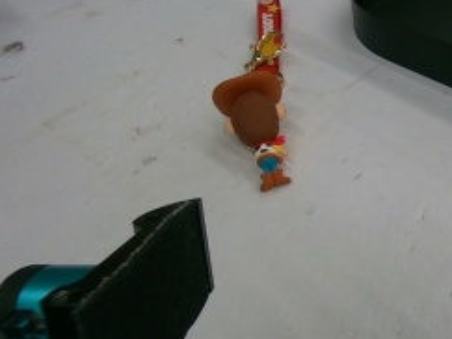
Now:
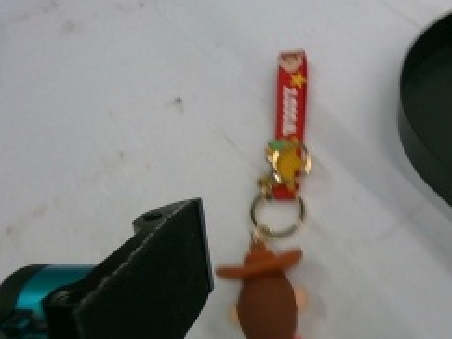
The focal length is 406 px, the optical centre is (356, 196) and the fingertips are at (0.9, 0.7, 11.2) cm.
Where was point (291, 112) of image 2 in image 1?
[269, 27]
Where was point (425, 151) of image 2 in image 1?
[374, 20]
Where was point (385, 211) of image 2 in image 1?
[348, 74]
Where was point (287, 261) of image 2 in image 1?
[268, 82]
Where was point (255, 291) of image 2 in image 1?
[243, 100]
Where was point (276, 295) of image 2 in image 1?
[260, 103]
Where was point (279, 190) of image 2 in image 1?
[262, 66]
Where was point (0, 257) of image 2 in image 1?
[41, 138]
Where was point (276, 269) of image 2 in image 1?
[259, 86]
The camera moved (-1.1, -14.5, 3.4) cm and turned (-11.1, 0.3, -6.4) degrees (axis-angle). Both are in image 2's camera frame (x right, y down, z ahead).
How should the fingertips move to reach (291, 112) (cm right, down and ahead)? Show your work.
Same point in image 1: (269, 27)
Lens distortion: small
Without the rotation = (269, 27) rotated by (11.1, -0.3, 6.4) degrees = (283, -85)
Disparity in y = -85 − 112 = -197 px
Pixels from centre = -85 − 196 = -281 px
Depth = (focal length × move down − pixels from centre × move ahead) ÷ disparity = (406 × (-14.5) − (-281) × 3.4) ÷ (-197) = (-5887 − (-955.4)) ÷ (-197) = -4931.6 ÷ (-197) = 25.0 cm
Right of the camera = (x − centre x) × depth ÷ focal length = (291 − 356) × 25.0 ÷ 406 = -4.0 cm
Down from the camera = (y − centre y) × depth ÷ focal length = (112 − 196) × 25.0 ÷ 406 = -5.2 cm
Offset = (right, down, depth) − fingertips = (-4.0, -5.2, 25.0) − (0.9, 0.7, 11.2) = (-4.9, -5.9, 13.8) cm
Would closing now pinch that exact spot? no
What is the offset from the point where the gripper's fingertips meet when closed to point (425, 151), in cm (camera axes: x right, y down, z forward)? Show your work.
Same point in image 1: (374, 20)
Lens distortion: small
Without the rotation = (374, 20) rotated by (11.1, -0.3, 6.4) degrees = (400, -80)
Disparity in y = -80 − 151 = -231 px
Pixels from centre = -80 − 196 = -276 px
Depth = (focal length × move down − pixels from centre × move ahead) ÷ disparity = (406 × (-14.5) − (-276) × 3.4) ÷ (-231) = (-5887 − (-938.4)) ÷ (-231) = -4948.6 ÷ (-231) = 21.4 cm
Right of the camera = (x − centre x) × depth ÷ focal length = (425 − 356) × 21.4 ÷ 406 = 3.6 cm
Down from the camera = (y − centre y) × depth ÷ focal length = (151 − 196) × 21.4 ÷ 406 = -2.4 cm
Offset = (right, down, depth) − fingertips = (3.6, -2.4, 21.4) − (0.9, 0.7, 11.2) = (2.7, -3.1, 10.2) cm
Would closing now pinch that exact spot? no
